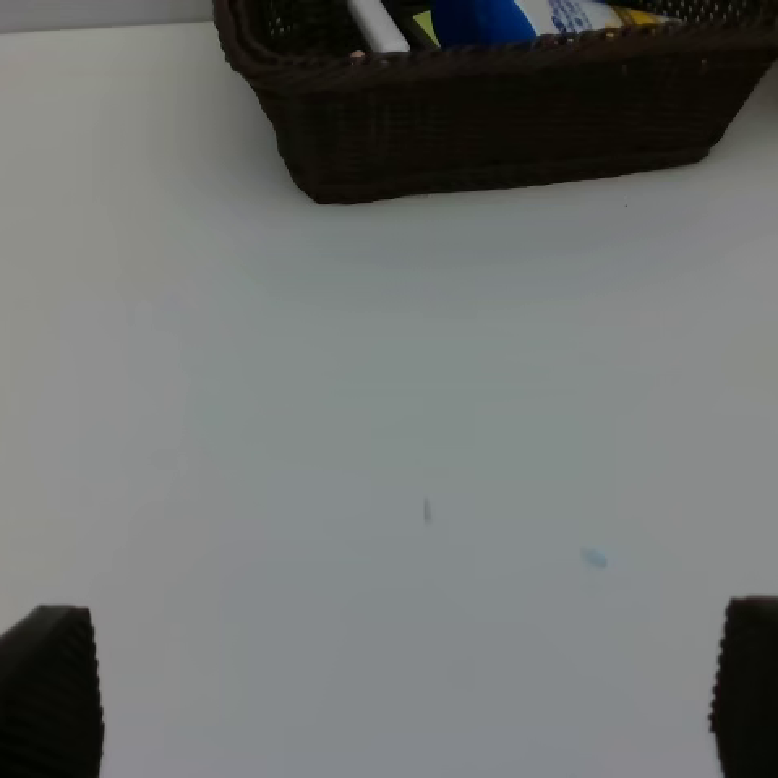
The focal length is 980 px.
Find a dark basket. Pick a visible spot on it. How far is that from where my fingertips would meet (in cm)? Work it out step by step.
Where the fingertips would meet: at (407, 635), depth ≈ 12.4 cm
Dark basket: at (501, 122), depth ≈ 50.6 cm
Ahead = object depth − fingertip depth = 50.6 − 12.4 = 38.2 cm
Right of the fingertips ≈ 5.9 cm
Down from the fingertips ≈ -17.0 cm
Straight-line distance = √(ahead² + right² + down²) = √(38.2² + 5.9² + (-17.0)²) = 42.2 cm
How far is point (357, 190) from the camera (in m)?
0.54
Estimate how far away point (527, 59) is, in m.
0.47
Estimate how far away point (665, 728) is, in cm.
37.9
